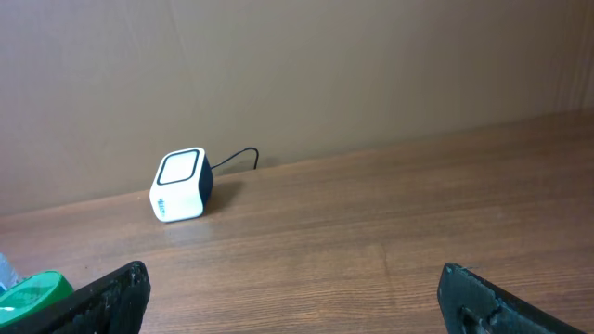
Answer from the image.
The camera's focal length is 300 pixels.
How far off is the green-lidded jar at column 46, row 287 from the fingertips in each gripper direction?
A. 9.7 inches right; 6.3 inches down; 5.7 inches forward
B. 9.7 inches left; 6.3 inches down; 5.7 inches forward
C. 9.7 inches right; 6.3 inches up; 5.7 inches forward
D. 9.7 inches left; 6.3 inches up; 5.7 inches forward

B

